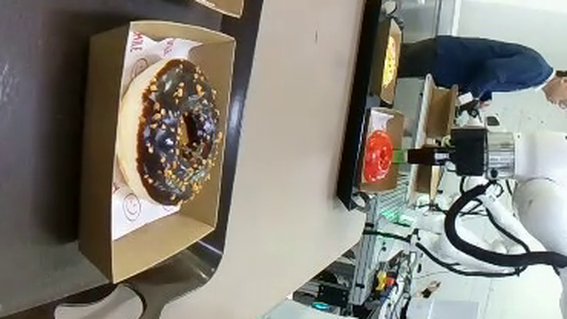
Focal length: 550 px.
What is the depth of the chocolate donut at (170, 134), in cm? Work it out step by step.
Real size ≈ 8.9 cm
Edges: (170, 60), (170, 204)
Apparent size = 204 − 60 = 144 px
Distance = focal length × real size ÷ apparent size = 550 × 8.9 ÷ 144 = 34.0 cm
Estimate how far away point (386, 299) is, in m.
2.845
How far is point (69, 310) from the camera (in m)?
0.307
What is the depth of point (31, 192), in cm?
26.7
